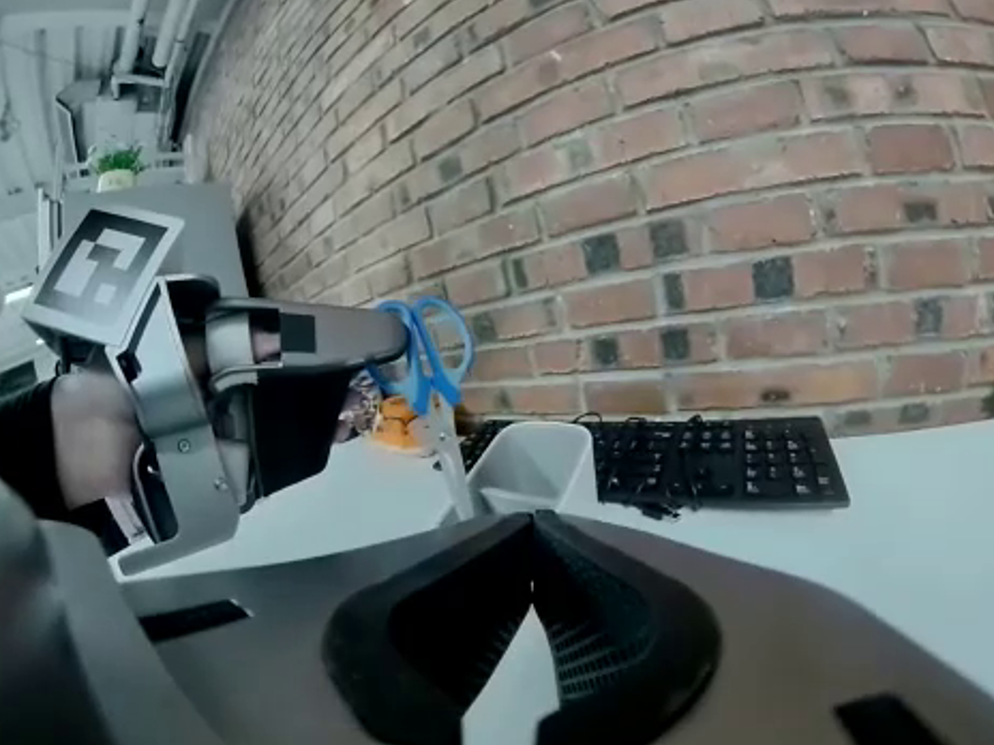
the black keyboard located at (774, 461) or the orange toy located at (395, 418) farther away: orange toy
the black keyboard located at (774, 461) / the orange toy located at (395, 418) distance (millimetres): 485
